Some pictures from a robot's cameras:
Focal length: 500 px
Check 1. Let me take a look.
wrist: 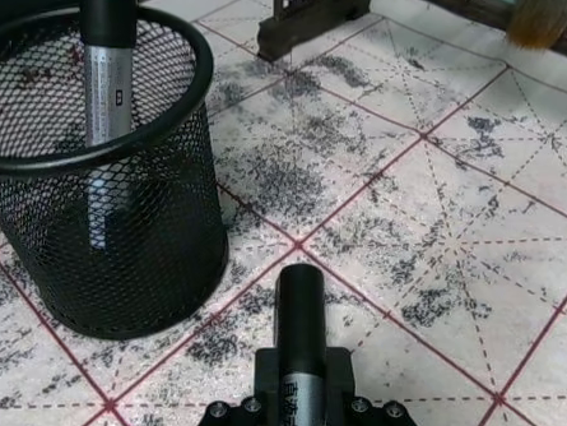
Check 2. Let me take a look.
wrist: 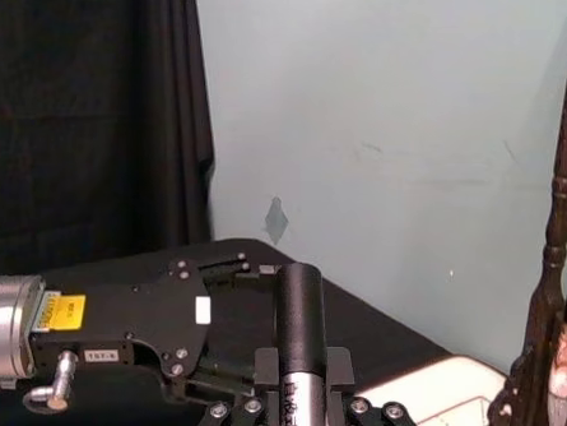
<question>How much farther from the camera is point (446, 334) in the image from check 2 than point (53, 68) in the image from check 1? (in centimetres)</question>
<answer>30.5 centimetres</answer>
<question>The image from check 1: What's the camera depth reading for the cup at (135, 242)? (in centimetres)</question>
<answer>around 16.0 centimetres</answer>
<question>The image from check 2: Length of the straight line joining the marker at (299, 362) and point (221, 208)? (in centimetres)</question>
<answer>around 78.4 centimetres</answer>
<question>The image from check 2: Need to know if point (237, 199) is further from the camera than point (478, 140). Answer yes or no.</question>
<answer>yes</answer>
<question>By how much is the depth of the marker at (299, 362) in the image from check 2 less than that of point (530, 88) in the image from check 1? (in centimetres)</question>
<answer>14.3 centimetres</answer>
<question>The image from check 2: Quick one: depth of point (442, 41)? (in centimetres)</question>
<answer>around 45.4 centimetres</answer>
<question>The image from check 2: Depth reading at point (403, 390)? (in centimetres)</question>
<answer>around 42.5 centimetres</answer>
